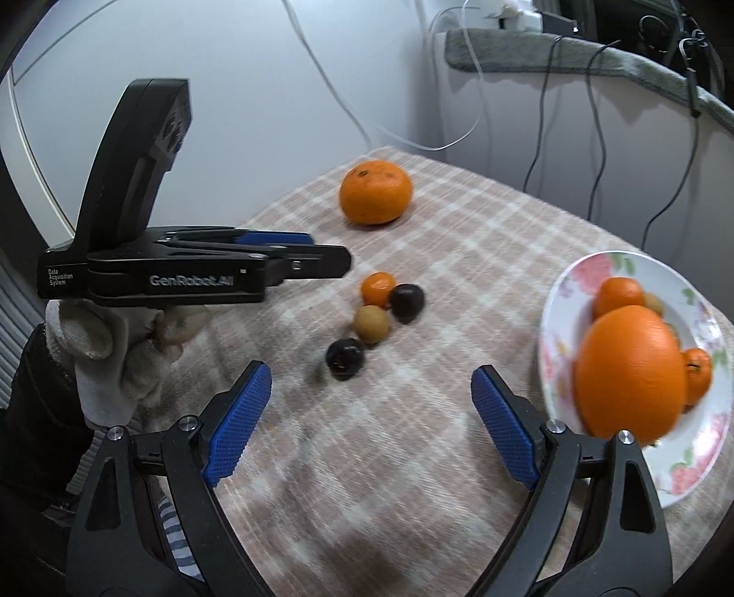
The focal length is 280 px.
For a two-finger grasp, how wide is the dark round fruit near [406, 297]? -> About 0.9 inches, judging by the image.
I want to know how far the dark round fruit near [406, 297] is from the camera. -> Around 7.4 inches.
